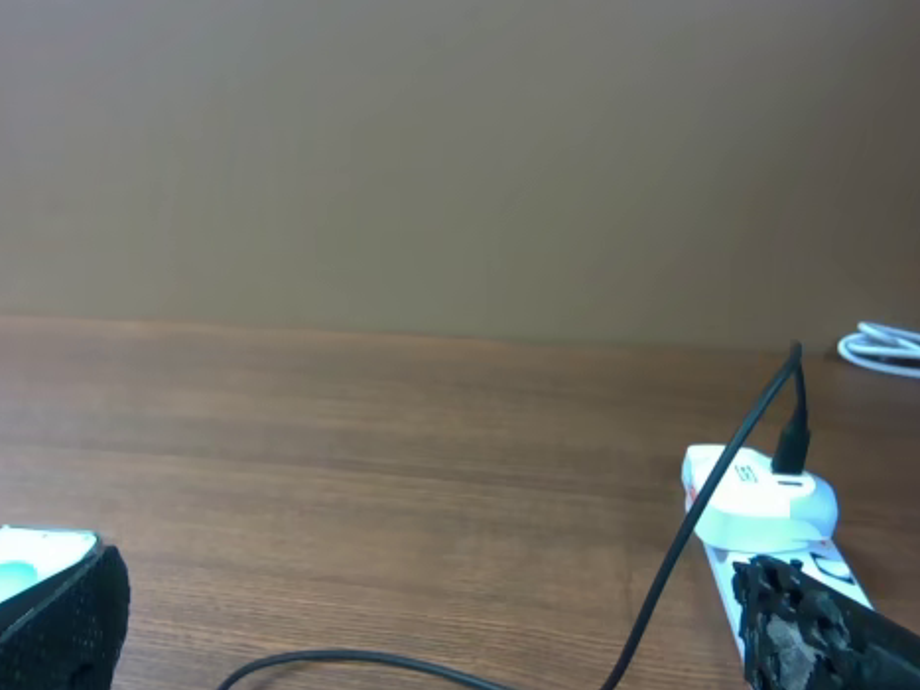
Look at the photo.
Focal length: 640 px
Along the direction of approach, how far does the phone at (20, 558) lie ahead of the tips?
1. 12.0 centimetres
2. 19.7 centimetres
2
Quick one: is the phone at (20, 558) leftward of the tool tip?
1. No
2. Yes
2
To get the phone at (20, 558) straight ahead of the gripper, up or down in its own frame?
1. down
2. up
1
